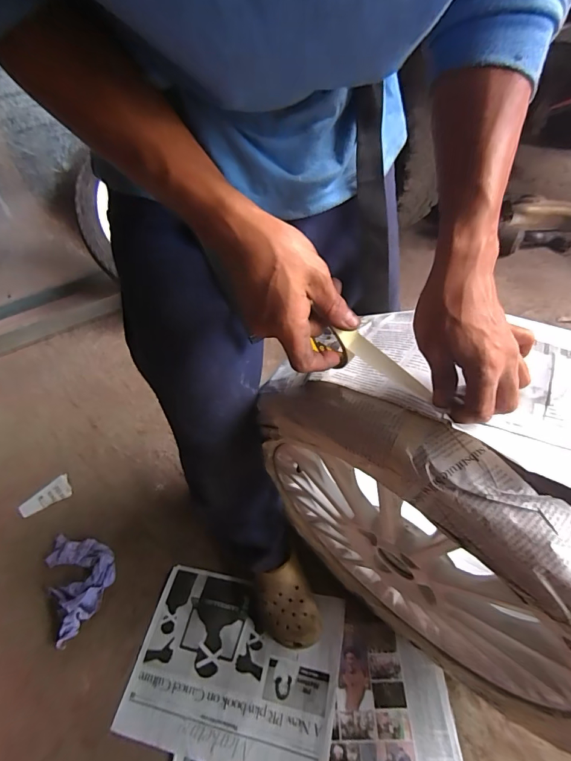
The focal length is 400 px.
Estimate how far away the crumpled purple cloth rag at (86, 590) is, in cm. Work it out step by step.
Edge pixels: (60, 535), (72, 639)
True size ≈ 22.6 cm
Size in the image = sqrt((72 - 60)^2 + (639 - 535)^2) = 105 px
Depth = focal length * true size / size in the image = 400 * 22.6 / 105 = 86.1 cm
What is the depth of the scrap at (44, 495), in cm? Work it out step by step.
Edge pixels: (18, 509), (70, 483)
True size ≈ 14.9 cm
Size in the image = sqrt((70 - 18)^2 + (509 - 483)^2) = 58 px
Depth = focal length * true size / size in the image = 400 * 14.9 / 58 = 102.8 cm
